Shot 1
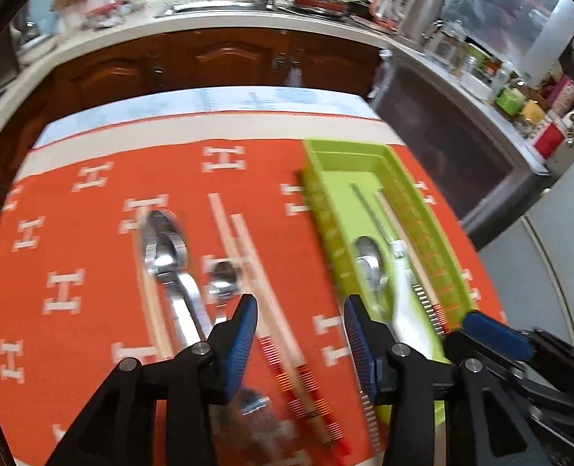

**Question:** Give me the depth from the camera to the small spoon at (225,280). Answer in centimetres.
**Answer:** The depth is 20 centimetres.

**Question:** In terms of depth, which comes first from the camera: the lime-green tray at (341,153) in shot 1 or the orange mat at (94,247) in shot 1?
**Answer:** The orange mat is closer.

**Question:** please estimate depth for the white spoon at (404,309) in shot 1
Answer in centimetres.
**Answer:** 20 centimetres.

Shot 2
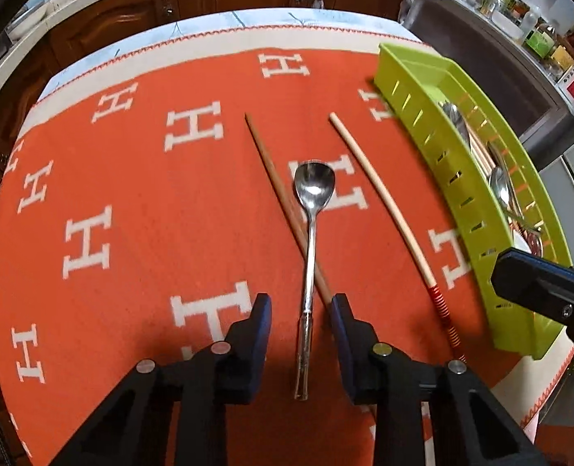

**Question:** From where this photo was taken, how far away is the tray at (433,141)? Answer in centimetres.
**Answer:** Looks like 16 centimetres.

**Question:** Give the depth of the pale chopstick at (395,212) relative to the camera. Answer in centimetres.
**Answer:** Close to 16 centimetres.

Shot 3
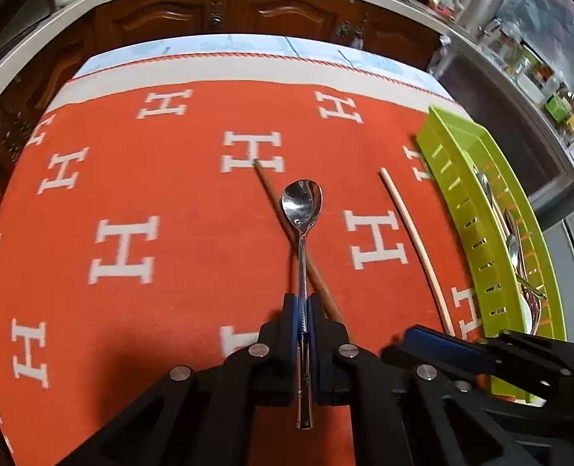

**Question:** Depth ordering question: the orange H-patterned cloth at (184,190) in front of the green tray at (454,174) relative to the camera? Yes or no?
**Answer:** yes

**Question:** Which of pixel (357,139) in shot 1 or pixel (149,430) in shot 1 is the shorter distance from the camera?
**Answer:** Should be pixel (149,430) in shot 1.

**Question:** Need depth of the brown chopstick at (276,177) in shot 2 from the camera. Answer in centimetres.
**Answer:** Maybe 16 centimetres.

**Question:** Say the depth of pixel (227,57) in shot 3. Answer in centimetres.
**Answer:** Its depth is about 25 centimetres.

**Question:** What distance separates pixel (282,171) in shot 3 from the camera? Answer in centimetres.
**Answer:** I'd say 18 centimetres.

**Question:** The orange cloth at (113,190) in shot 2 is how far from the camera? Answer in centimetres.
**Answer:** 15 centimetres.

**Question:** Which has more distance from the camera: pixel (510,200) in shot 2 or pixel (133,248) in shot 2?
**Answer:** Farther: pixel (510,200) in shot 2

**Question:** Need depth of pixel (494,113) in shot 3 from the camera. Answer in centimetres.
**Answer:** I'd estimate 50 centimetres.

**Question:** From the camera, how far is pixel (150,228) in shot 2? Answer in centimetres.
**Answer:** I'd estimate 14 centimetres.

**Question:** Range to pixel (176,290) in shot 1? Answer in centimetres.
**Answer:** The depth is 19 centimetres.

